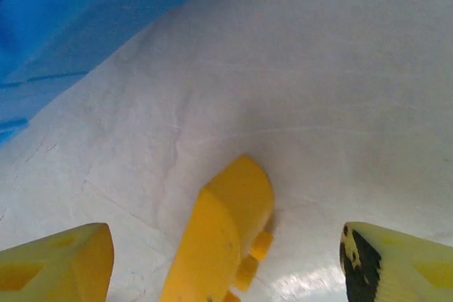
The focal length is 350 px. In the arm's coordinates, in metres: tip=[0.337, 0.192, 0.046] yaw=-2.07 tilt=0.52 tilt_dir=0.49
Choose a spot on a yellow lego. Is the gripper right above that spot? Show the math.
Yellow lego: at (222, 237)
Going straight down, the gripper lands at: (229, 236)
Gap right in the image ~ -0.002 m
Gap up in the image ~ -0.001 m
Image right, in the arm's axes = (cos(yaw), sin(yaw)) = (cos(-2.07), sin(-2.07)) = (-0.479, -0.878)
Image up, in the arm's axes = (-sin(yaw), cos(yaw)) = (0.878, -0.479)
Move = gap right * image right + gap up * image up = -0.002 * (-0.479, -0.878) + (-0.001) * (0.878, -0.479) = (0.000, 0.002) m
New position = tip + move = (0.337, 0.192) + (0.000, 0.002) = (0.337, 0.194) m
Length of the move = sqrt(0.000**2 + 0.002**2) = 0.002 m
Lined up (within 0.02 m)? 0.002 < 0.02, so yes
